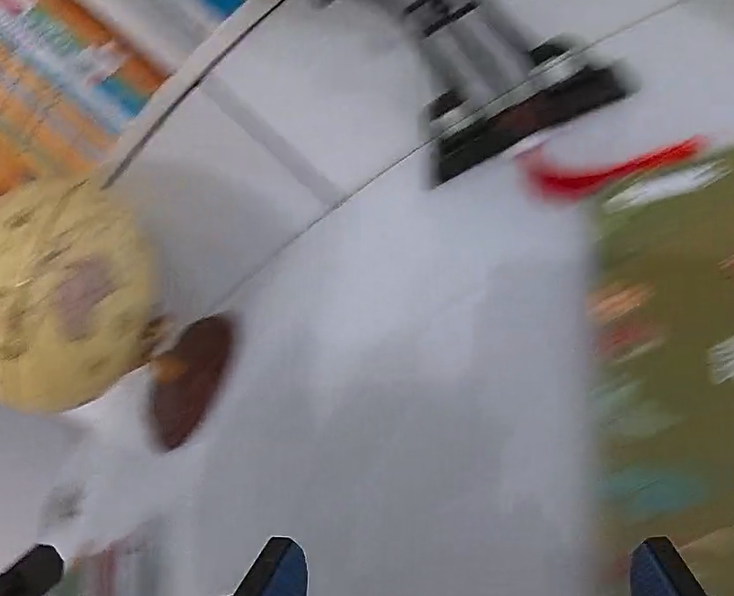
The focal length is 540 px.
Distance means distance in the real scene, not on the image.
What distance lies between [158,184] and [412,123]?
9.08 inches

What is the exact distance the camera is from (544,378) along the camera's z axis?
22.9 cm

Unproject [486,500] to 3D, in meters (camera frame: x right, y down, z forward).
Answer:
(0.049, 0.084, 0.210)

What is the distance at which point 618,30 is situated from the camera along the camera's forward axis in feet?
1.216

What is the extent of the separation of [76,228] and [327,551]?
280mm

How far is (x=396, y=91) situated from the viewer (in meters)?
0.422

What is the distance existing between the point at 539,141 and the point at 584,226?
0.094m

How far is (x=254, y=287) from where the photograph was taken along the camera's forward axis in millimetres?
518

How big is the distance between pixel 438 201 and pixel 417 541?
9.42 inches

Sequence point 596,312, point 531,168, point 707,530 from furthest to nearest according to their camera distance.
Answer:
point 531,168 > point 596,312 > point 707,530

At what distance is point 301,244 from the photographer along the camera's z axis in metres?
0.497

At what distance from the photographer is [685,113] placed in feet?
0.880

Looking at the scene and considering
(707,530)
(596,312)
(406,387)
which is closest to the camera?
(707,530)

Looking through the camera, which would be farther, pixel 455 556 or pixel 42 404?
pixel 42 404

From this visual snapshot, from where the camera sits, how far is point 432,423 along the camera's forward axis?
0.258m

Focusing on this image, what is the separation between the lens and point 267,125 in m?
0.439

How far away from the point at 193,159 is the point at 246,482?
28.0 centimetres

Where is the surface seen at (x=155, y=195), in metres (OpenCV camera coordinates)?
(-0.198, -0.101, 0.474)

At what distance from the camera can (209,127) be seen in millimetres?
437

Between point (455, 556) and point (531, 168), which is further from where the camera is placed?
point (531, 168)

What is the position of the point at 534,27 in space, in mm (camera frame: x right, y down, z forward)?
(119, -220, 378)

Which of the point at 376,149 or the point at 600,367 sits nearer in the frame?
the point at 600,367

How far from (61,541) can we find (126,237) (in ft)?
1.485
